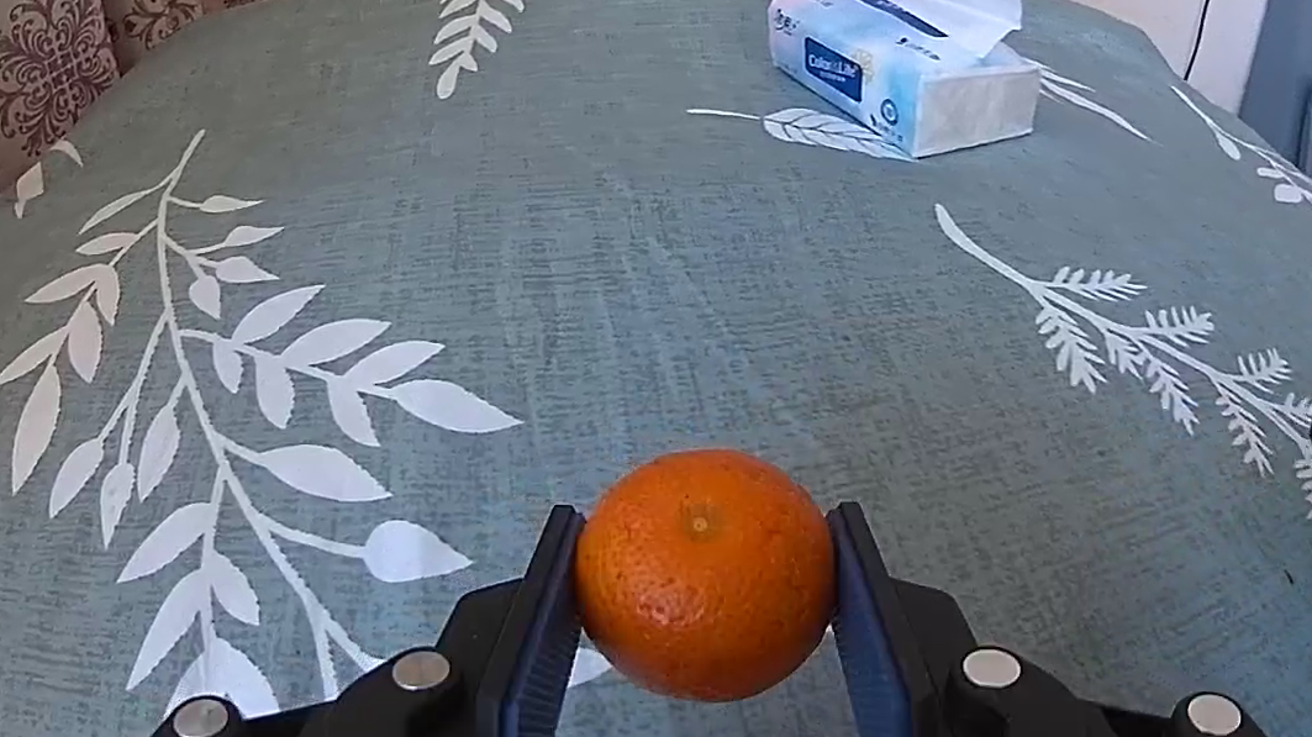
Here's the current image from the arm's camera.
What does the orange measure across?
3.7 cm
